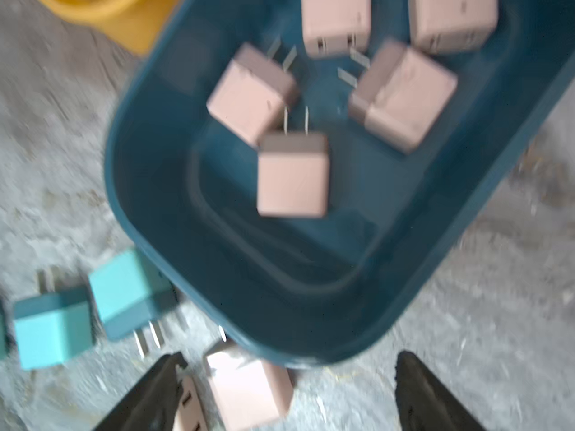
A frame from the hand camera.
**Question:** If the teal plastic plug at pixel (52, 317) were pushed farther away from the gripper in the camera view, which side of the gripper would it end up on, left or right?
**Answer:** Left

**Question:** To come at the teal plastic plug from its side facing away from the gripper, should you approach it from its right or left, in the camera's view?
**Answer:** Left

